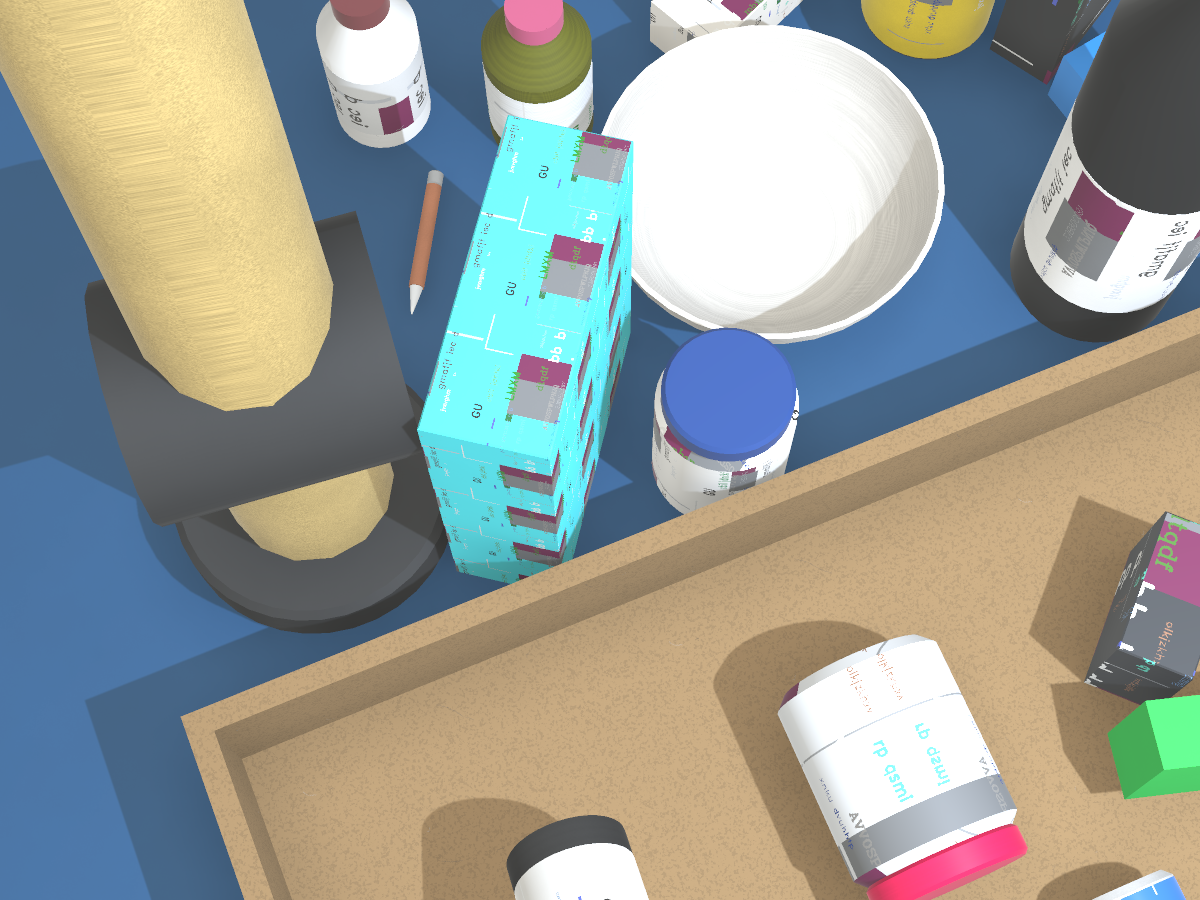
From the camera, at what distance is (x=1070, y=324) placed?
1050 millimetres

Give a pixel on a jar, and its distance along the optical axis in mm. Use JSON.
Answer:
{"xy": [722, 417], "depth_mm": 933}

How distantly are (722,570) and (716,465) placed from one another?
0.094 meters

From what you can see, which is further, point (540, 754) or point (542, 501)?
point (540, 754)

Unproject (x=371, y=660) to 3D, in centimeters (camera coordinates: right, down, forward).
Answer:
(-10.8, 9.9, 93.2)

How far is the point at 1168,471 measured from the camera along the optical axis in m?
1.036

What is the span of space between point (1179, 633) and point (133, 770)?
20.35 inches

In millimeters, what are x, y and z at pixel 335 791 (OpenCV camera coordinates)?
(-132, 170, 984)

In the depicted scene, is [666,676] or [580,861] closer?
[580,861]

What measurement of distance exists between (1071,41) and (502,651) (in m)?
0.462

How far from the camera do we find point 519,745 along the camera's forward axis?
0.991 metres

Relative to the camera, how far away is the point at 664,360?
1.062 metres

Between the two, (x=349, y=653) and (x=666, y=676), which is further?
(x=666, y=676)

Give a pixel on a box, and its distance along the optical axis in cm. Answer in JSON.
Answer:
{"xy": [1153, 617], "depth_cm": 93.6}

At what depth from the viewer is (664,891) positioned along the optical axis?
96.6cm

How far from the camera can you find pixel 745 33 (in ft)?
3.464

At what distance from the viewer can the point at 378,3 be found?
3.284 feet

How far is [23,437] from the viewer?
1051mm

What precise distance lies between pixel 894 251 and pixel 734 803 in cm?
30.3
